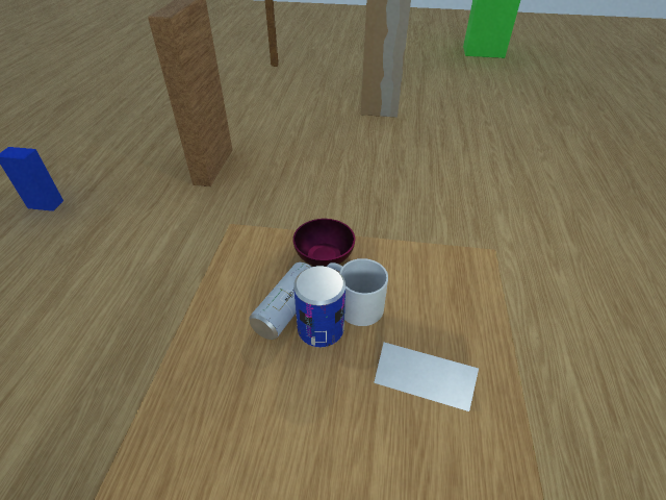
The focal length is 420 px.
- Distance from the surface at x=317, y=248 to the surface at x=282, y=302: 0.183 m
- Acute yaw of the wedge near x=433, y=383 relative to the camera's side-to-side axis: 18 deg
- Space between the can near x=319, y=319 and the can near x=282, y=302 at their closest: 0.005 m
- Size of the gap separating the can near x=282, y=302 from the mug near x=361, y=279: 0.012 m
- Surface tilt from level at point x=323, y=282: 0 deg
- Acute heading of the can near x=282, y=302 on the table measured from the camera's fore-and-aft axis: 29 deg
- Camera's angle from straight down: 46 deg
